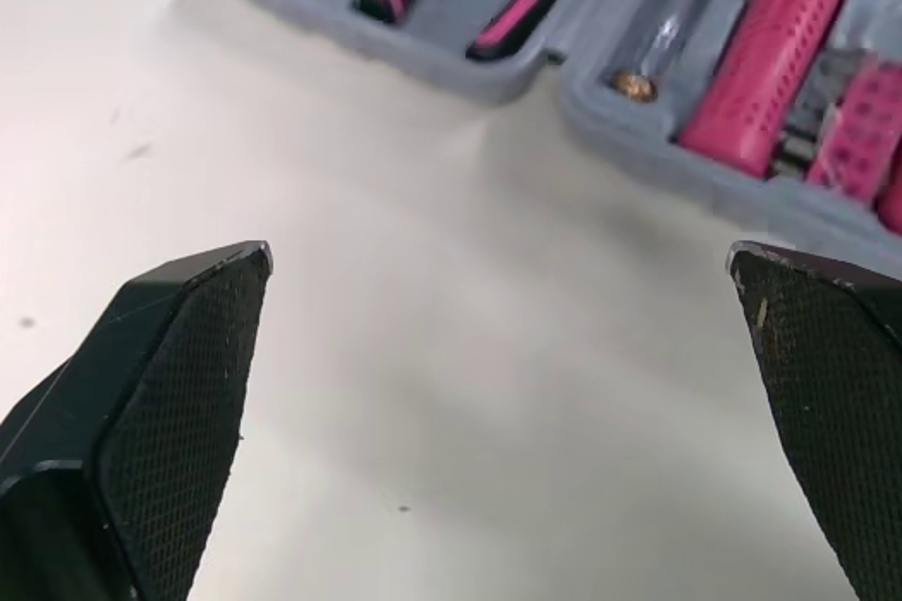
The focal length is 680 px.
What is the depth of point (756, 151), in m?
0.172
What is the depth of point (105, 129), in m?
0.222
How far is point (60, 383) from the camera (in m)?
0.061
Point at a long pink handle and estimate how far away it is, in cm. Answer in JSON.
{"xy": [734, 127], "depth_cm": 17.5}
